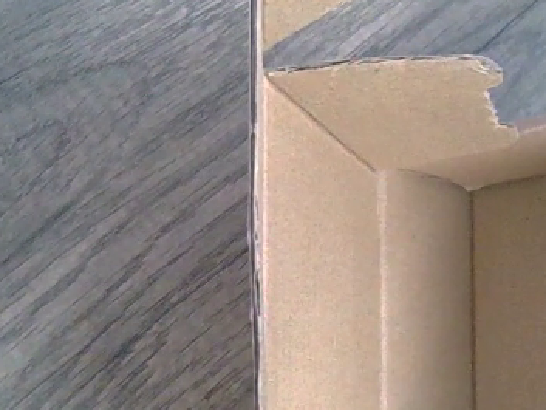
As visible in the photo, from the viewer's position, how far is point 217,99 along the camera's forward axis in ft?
0.743

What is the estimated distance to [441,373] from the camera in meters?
0.214

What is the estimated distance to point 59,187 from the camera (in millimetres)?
207

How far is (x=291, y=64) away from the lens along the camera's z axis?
23.6 cm

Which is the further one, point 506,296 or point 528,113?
point 528,113

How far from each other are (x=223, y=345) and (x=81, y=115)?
95 millimetres

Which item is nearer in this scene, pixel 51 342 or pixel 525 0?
pixel 51 342

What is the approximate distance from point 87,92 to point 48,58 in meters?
0.018

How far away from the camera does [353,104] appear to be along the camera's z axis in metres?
0.152

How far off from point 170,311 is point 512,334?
0.399ft

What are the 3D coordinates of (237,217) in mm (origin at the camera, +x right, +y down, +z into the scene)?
(-13, 5, 219)

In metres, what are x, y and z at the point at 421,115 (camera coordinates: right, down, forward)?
(0.038, -0.023, 0.158)

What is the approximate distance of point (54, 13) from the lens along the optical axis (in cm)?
21.9

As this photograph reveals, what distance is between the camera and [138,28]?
0.225 metres

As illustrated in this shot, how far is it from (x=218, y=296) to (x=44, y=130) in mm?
83

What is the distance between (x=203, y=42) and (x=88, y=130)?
0.177 ft

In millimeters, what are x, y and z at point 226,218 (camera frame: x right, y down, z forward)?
(-17, 5, 218)

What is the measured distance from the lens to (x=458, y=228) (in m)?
0.230

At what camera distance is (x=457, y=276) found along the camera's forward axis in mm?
225

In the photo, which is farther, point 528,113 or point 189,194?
point 528,113

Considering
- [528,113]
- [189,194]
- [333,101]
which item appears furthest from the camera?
[528,113]

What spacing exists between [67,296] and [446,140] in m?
0.130

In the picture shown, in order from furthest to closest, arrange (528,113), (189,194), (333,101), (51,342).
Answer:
(528,113) > (189,194) > (51,342) > (333,101)
